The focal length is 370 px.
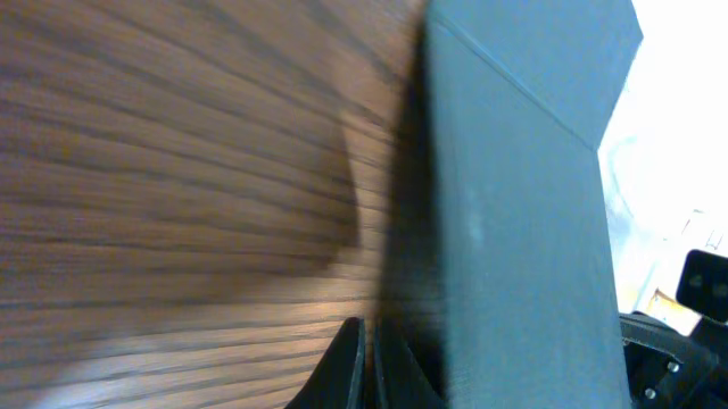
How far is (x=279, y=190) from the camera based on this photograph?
0.298 ft

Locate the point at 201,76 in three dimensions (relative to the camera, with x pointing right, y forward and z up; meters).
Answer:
(-0.032, 0.070, 0.025)

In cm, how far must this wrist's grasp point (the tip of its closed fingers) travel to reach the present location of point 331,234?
3.0

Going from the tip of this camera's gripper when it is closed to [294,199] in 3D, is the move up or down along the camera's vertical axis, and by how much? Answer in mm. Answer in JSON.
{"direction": "up", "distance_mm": 35}

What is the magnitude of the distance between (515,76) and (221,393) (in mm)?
151

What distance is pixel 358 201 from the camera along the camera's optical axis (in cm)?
11.2

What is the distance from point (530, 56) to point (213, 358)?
0.159 metres

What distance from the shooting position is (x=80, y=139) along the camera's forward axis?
2.39 inches

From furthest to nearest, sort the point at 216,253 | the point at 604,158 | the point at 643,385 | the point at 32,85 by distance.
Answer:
the point at 604,158 > the point at 643,385 > the point at 216,253 > the point at 32,85

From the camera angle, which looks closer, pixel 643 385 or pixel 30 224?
pixel 30 224

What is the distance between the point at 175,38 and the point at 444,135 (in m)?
0.082

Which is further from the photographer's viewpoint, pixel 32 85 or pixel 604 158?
pixel 604 158

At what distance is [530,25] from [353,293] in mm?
124

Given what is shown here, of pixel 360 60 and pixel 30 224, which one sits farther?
pixel 360 60

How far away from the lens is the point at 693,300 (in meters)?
0.255

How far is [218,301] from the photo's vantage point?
3.52 inches

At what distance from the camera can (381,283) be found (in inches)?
5.23

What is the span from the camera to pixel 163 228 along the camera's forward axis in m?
0.075

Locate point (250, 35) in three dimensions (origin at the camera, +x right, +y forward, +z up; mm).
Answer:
(-23, 74, 34)

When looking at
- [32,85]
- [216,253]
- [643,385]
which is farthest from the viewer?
[643,385]

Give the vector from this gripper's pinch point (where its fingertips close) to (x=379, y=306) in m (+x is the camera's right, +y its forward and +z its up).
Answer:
(0.006, 0.041, -0.004)

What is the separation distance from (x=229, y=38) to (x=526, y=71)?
125 millimetres

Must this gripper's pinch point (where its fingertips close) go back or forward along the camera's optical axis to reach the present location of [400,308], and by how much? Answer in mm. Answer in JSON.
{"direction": "forward", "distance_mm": 51}

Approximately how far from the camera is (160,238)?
7.5cm

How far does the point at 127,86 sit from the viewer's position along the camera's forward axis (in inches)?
2.48

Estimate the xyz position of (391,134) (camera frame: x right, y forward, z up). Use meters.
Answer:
(0.008, 0.113, 0.021)
